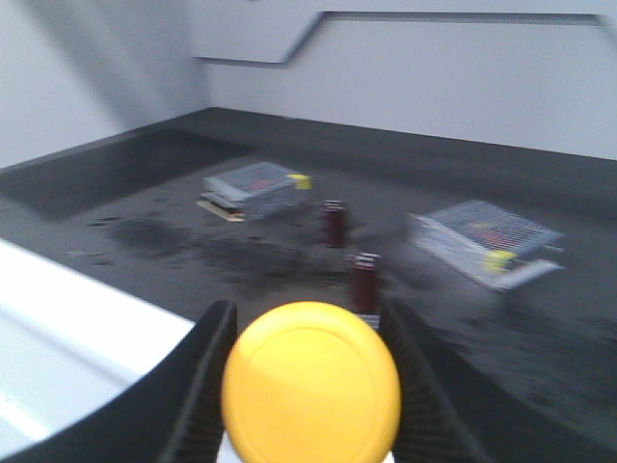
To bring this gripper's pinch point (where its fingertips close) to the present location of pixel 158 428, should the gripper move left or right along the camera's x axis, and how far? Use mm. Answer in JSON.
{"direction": "left", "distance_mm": 21}

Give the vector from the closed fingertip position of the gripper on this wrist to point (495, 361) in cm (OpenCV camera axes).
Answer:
(15.6, 9.2, 28.3)

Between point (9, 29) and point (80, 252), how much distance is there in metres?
0.492

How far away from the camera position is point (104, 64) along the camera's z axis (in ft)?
3.240

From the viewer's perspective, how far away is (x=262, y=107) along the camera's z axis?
121.1 centimetres

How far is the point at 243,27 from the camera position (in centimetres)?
111.6

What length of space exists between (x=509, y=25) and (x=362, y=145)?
33.4 cm

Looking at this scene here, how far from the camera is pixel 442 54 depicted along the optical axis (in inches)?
36.90

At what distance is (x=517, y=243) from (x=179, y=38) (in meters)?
0.949

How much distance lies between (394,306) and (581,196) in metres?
0.716

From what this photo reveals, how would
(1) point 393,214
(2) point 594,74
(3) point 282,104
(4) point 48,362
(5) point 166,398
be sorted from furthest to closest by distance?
1. (3) point 282,104
2. (2) point 594,74
3. (1) point 393,214
4. (4) point 48,362
5. (5) point 166,398

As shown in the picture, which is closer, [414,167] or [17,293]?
[17,293]

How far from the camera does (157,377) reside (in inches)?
3.23

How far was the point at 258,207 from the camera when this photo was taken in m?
0.643

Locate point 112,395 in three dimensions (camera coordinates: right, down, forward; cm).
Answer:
(-17.0, 15.7, 41.8)

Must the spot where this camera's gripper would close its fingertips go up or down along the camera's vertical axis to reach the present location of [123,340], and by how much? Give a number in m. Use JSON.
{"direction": "down", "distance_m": 0.075}

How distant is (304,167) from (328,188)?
4.34 inches

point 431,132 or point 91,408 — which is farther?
point 431,132

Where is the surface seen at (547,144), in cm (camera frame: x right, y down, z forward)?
(45.0, -13.5, 90.8)

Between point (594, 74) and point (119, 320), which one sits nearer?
point (119, 320)

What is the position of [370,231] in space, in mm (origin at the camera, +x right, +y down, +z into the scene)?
(81, 21, 619)

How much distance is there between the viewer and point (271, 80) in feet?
3.819

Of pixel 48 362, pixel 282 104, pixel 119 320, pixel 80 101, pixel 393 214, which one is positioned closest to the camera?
pixel 119 320

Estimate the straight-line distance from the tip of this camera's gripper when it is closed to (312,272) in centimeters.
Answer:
41.3

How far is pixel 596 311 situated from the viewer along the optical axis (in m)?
0.464

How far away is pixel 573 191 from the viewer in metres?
0.733

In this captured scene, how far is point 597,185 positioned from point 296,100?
0.665 metres
